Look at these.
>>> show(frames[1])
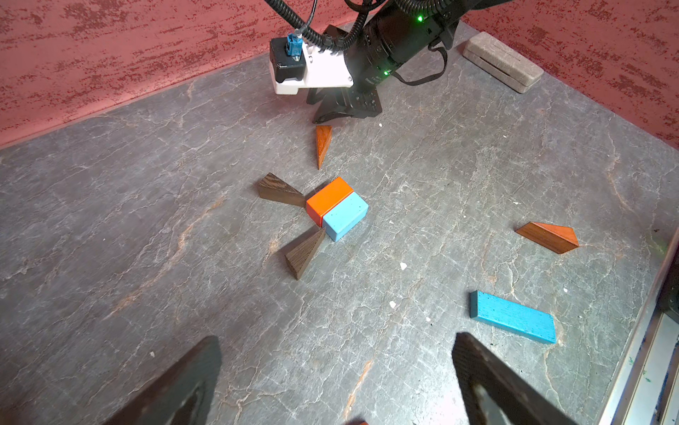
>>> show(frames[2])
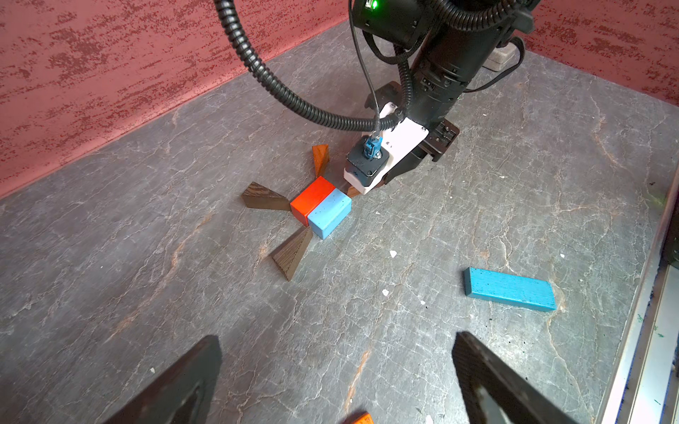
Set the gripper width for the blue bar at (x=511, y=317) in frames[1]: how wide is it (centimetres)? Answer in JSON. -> {"answer_cm": 3.3}
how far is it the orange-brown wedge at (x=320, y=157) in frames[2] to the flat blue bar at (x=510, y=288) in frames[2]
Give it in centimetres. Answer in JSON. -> {"answer_cm": 28.4}
